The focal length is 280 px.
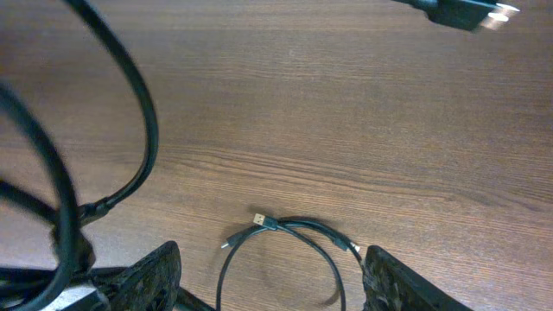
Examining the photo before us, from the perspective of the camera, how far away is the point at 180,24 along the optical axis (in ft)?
1.769

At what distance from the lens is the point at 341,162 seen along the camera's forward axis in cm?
39.3

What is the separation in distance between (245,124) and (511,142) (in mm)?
368

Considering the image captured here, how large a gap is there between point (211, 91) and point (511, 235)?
460 millimetres

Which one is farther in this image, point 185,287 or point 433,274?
point 185,287

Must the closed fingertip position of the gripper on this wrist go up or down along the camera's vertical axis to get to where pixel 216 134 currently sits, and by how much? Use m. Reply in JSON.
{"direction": "up", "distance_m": 0.067}

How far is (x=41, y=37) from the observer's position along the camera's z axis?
1.926ft

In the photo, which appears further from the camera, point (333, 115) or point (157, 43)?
point (157, 43)

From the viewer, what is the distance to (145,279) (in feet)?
0.228

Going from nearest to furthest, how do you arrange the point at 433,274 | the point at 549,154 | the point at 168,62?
the point at 433,274 → the point at 549,154 → the point at 168,62

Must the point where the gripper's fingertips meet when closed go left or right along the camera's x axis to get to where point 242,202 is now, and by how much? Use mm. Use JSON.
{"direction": "left", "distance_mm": 44}

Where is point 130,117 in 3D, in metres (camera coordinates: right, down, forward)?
(-0.246, -0.065, 0.476)

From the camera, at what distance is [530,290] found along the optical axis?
1.014 feet

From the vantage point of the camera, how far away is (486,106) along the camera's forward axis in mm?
391

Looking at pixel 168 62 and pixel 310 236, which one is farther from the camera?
pixel 168 62

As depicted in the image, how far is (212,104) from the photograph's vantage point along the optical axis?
460 mm

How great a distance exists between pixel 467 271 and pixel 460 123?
0.639 feet

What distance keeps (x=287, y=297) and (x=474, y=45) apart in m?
0.461

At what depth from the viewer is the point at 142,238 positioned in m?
0.397

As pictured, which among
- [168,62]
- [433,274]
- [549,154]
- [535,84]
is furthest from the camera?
[168,62]

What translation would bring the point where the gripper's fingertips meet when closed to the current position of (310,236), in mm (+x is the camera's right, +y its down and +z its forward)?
(48, 71, 269)

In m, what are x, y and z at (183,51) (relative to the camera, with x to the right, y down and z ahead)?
(-0.166, -0.190, 0.512)

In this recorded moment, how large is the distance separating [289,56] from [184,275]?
371mm

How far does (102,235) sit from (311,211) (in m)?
0.306

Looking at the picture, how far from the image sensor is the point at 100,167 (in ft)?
1.472

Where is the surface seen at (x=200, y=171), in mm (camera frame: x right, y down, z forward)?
(-111, 25, 420)

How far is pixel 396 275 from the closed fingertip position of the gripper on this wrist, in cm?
3.9
